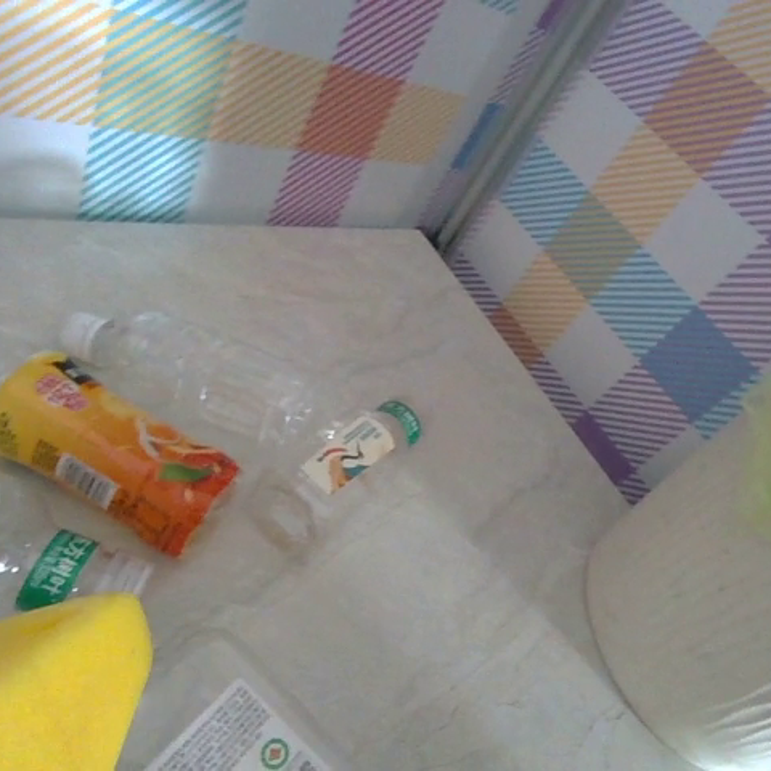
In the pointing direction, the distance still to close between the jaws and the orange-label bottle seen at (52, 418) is 219 mm.
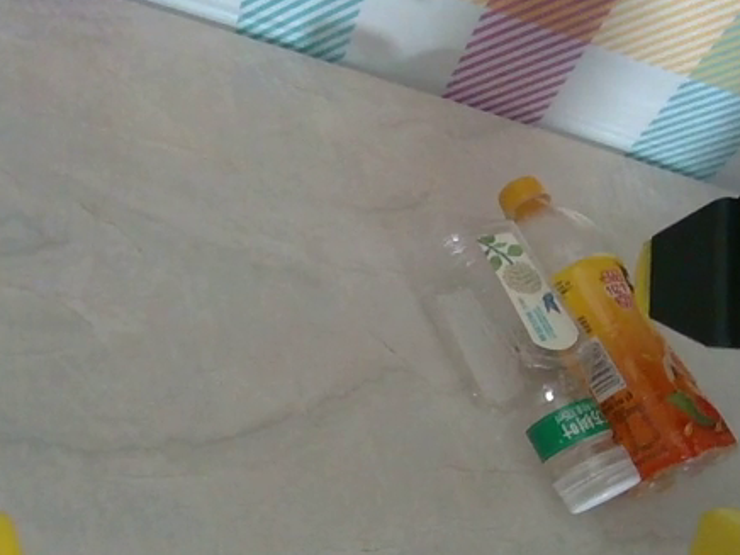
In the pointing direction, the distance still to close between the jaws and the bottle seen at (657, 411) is 213 mm.
